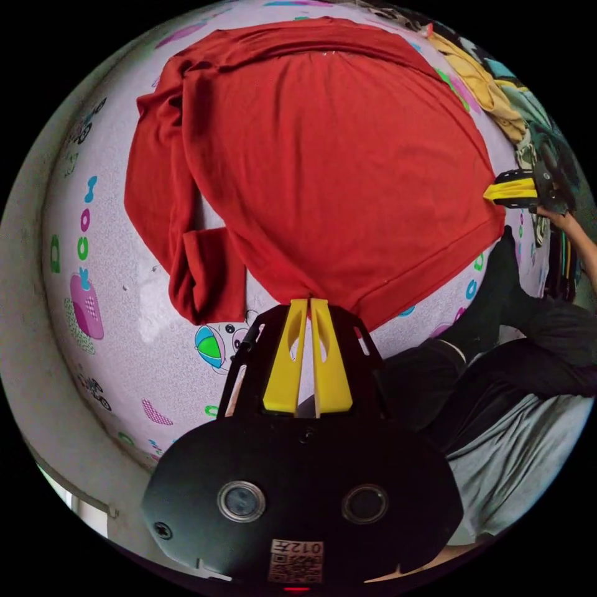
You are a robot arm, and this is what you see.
Along the viewing direction, how far away is pixel (x=363, y=277)? I need it in mm. A rough figure will do.
~195 millimeters.
What's the camera's distance to pixel (x=282, y=239)? I need it in mm. A rough figure will do.
~171 millimeters.
Give me the range from the camera to pixel (x=243, y=271). I need it in mm. A rough figure will do.
~177 millimeters.
Need to know the nearer one: pixel (x=356, y=449) or pixel (x=379, y=199).
Pixel (x=356, y=449).
How far is pixel (x=263, y=347) from me, looking through this camera? I need it in mm. A rough figure will do.
~86 millimeters.
Depth to pixel (x=410, y=189), please. I need it in mm. A rough figure will do.
~162 millimeters.
what's the real distance pixel (x=282, y=239) to pixel (x=363, y=277)
I need it in mm. A rough figure will do.
~101 millimeters.
